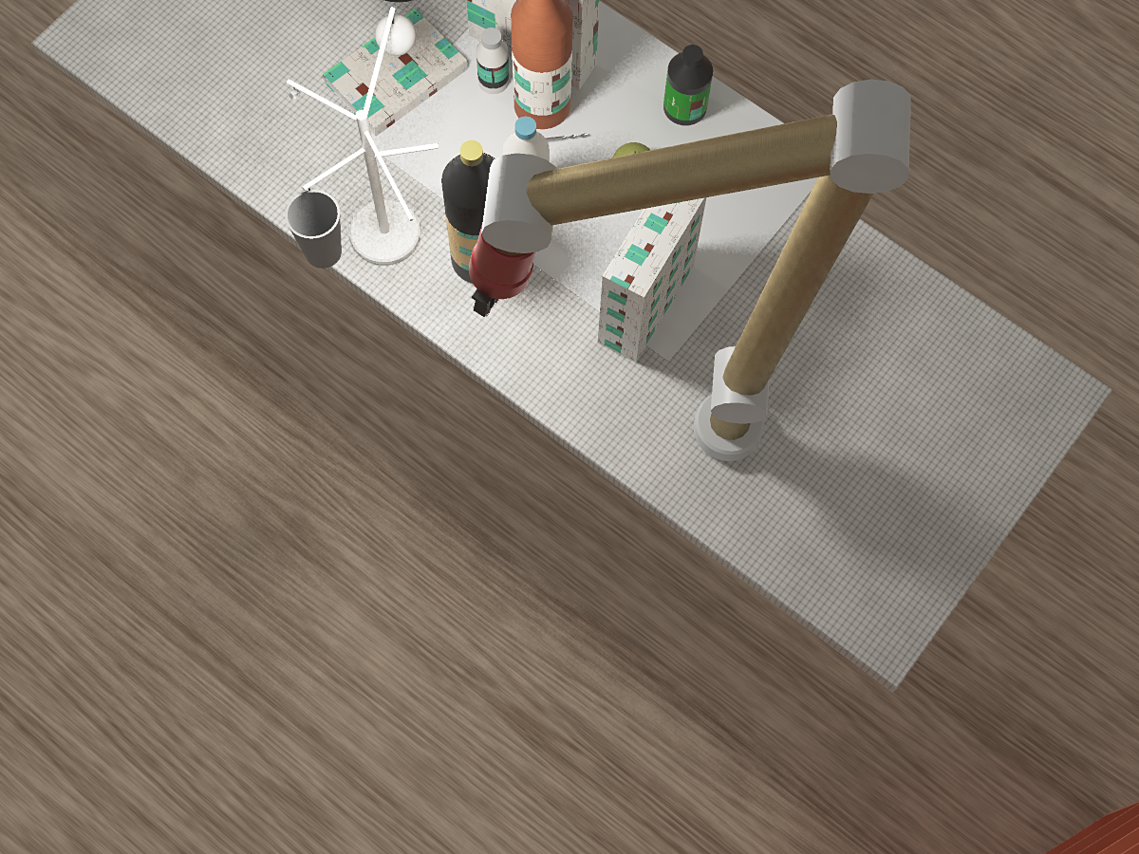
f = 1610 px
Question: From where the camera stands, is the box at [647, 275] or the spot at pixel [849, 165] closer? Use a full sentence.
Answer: Of the box at [647, 275] and the spot at pixel [849, 165], the one in front from the camera's view is the spot at pixel [849, 165].

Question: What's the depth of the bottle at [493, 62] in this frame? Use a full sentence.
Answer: From where the picture was taken, the bottle at [493, 62] is about 7.9 ft away.

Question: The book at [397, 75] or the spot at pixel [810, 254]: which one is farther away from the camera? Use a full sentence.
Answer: Between the book at [397, 75] and the spot at pixel [810, 254], the greater distance from the camera belongs to the book at [397, 75].

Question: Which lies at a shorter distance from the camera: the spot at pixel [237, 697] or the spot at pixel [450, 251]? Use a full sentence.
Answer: Of the spot at pixel [237, 697] and the spot at pixel [450, 251], the lower depth value goes to the spot at pixel [450, 251].

